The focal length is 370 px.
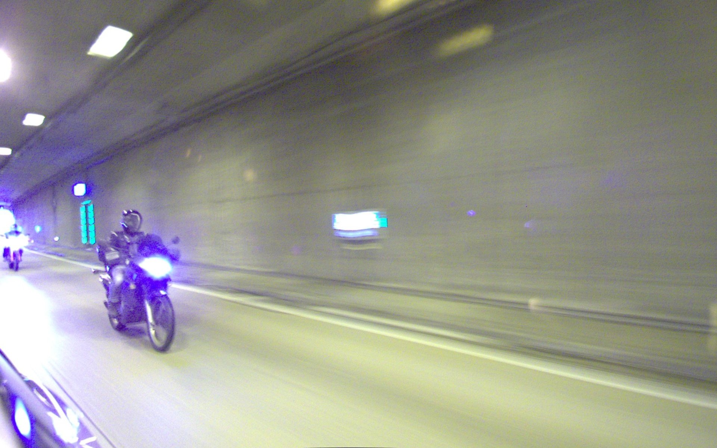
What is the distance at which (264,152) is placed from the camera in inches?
381

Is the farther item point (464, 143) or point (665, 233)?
point (464, 143)

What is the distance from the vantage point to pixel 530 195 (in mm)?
5406

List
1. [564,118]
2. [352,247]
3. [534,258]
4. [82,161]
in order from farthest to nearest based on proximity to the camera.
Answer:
[82,161] > [352,247] > [534,258] > [564,118]

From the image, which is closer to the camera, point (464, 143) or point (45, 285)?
point (464, 143)

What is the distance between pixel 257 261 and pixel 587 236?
7620 millimetres

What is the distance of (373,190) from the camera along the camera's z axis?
7351 millimetres

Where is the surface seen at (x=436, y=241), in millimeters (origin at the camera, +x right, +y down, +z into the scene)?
(1455, 324, 6490)

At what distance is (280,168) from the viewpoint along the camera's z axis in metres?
9.28

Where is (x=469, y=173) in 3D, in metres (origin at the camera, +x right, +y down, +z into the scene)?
(1.90, -0.78, 6.04)

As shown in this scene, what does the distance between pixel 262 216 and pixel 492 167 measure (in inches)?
242

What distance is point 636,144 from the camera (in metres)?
4.63

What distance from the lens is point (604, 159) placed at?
15.9 ft

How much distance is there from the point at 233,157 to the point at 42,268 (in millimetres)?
10339

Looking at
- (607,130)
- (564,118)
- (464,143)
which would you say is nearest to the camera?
(607,130)

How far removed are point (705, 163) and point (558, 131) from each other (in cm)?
160

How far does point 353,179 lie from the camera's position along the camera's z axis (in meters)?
7.69

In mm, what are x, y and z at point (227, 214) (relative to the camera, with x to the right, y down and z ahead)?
(-3694, -227, 10981)

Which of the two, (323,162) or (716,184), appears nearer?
(716,184)

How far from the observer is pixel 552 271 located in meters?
5.32

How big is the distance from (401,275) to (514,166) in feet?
8.89

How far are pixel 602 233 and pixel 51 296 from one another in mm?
10655

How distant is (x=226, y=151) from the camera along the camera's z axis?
35.7ft
